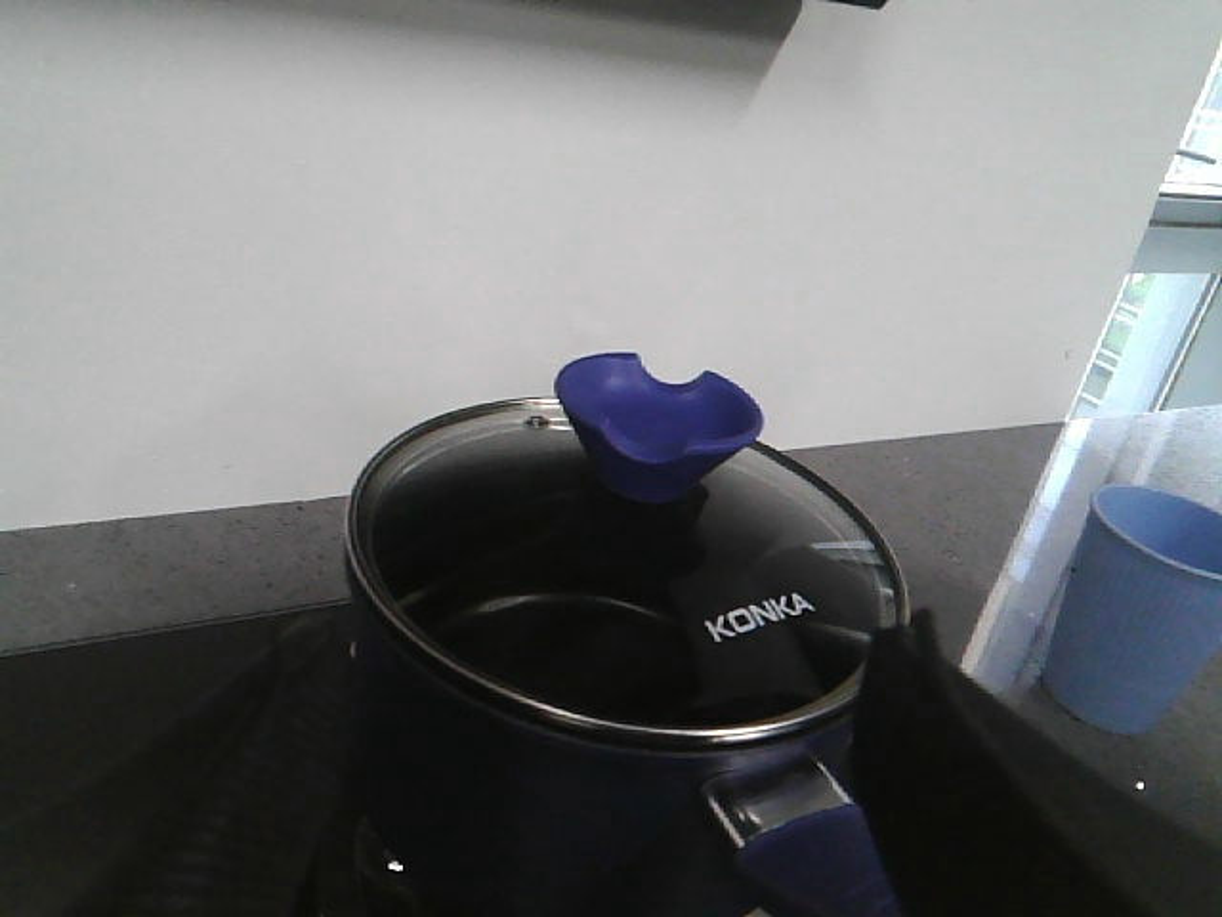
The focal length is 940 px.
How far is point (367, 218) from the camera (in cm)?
47.3
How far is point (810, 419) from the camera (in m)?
0.69
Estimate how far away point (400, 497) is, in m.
0.29
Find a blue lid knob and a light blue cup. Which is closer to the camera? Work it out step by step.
Blue lid knob: pixel (655, 434), depth ~ 27.8 cm
Light blue cup: pixel (1138, 625), depth ~ 43.8 cm
Comparison: 27.8 < 43.8
Answer: blue lid knob
